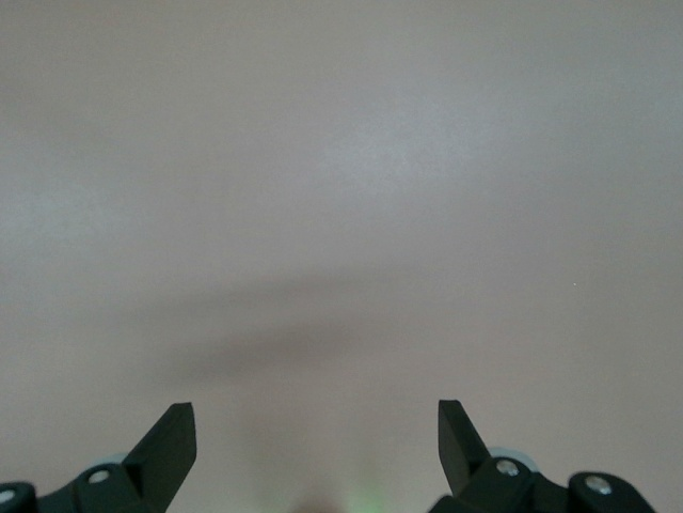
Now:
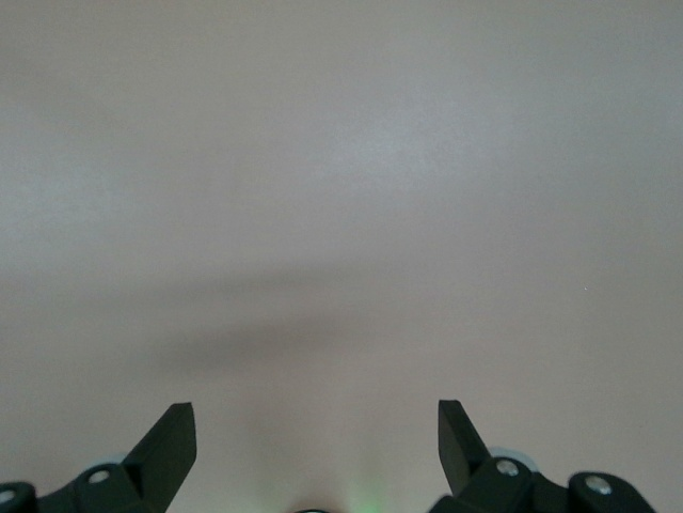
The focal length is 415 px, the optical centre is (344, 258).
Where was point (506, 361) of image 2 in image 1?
[499, 359]
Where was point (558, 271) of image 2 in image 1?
[547, 267]
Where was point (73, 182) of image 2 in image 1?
[64, 198]
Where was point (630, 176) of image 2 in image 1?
[614, 170]
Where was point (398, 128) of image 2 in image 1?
[381, 132]
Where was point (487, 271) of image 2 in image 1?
[476, 270]
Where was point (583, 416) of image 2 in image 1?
[579, 410]
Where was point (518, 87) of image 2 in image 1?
[497, 86]
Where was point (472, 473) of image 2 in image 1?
on the gripper
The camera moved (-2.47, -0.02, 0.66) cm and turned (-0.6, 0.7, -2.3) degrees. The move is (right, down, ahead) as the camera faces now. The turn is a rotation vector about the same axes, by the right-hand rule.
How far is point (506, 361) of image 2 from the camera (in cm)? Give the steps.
In image 1: (499, 359)
Lens distortion: small
Corrected for the turn = (499, 359) rotated by (0.6, -0.7, 2.3) degrees = (489, 360)
Shift in x = 489 − 506 = -17 px
Pixels from centre = 489 − 344 = 145 px
Depth = (focal length × move right − pixels from centre × move ahead) / shift = (415 × (-2.47) − 145 × 0.66) / (-17) = (-1025.05 − 95.7) / (-17) = -1120.75 / (-17) = 65.9 cm
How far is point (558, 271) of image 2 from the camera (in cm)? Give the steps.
In image 1: (547, 267)
Lens distortion: small
Corrected for the turn = (547, 267) rotated by (0.6, -0.7, 2.3) degrees = (540, 271)
Shift in x = 540 − 558 = -18 px
Pixels from centre = 540 − 344 = 196 px
Depth = (focal length × move right − pixels from centre × move ahead) / shift = (415 × (-2.47) − 196 × 0.66) / (-18) = (-1025.05 − 129.36) / (-18) = -1154.41 / (-18) = 64.1 cm
